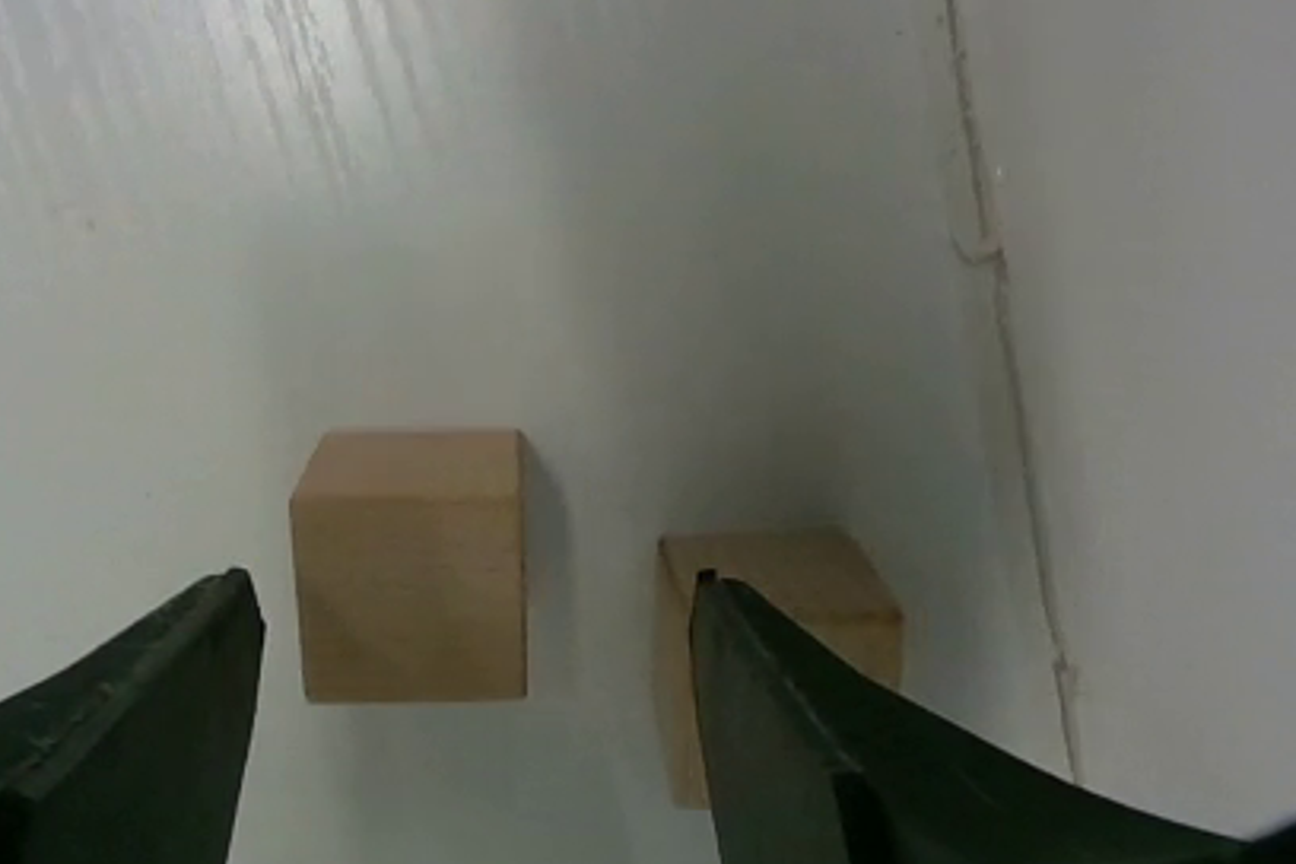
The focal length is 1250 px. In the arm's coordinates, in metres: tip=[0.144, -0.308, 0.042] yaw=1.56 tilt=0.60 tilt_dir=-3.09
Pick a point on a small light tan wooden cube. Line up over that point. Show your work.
Small light tan wooden cube: pixel (405, 519)
Spot straight below the gripper: (476, 579)
Gap right in the picture: about -0.009 m
Gap up in the picture: about 0.008 m
Picture right, in the arm's axes = (cos(yaw), sin(yaw)) = (cos(1.56), sin(1.56)) = (0.011, 1.000)
Picture up, in the arm's axes = (-sin(yaw), cos(yaw)) = (-1.000, 0.011)
Move = gap right * picture right + gap up * picture up = -0.009 * (0.011, 1.000) + 0.008 * (-1.000, 0.011) = (-0.008, -0.009) m
Target = tip + move = (0.144, -0.308) + (-0.008, -0.009) = (0.136, -0.317) m
Distance to move = sqrt((-0.008)^2 + (-0.009)^2) = 0.012 m
Lined up before moving (within 0.02 m)? 0.012 < 0.02, so yes
